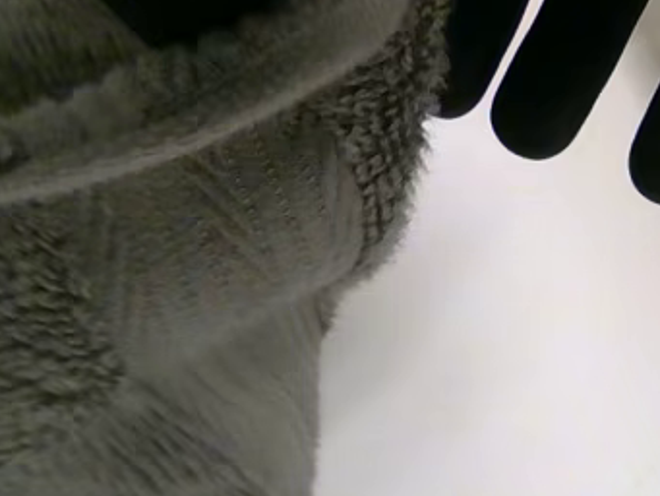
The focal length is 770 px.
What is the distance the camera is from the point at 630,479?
40.2 centimetres

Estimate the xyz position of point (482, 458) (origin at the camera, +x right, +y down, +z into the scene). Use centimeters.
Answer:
(6.8, 9.2, 33.8)

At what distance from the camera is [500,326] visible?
38.0cm

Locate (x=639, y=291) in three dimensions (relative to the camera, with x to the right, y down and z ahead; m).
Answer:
(0.205, 0.030, 0.489)

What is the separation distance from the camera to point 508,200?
1.404 feet

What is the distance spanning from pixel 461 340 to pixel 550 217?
0.431 ft

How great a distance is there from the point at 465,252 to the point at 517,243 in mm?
49

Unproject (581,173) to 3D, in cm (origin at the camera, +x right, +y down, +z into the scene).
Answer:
(17.0, -5.0, 49.8)

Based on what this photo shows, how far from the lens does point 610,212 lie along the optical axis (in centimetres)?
50.4

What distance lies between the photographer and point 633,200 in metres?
0.534

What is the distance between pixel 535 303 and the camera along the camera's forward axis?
0.406 m

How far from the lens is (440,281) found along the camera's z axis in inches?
14.33

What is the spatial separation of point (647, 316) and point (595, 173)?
104 mm

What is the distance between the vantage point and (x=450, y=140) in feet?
1.367

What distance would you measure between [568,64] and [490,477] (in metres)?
0.253

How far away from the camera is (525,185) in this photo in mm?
447
